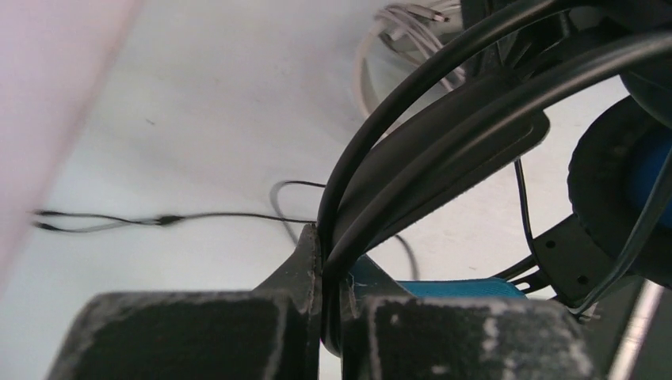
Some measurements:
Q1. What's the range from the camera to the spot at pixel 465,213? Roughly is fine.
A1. Roughly 42 cm.

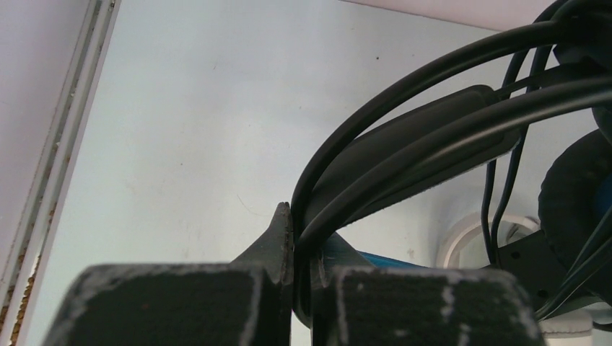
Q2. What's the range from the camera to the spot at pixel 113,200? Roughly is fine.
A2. Roughly 43 cm.

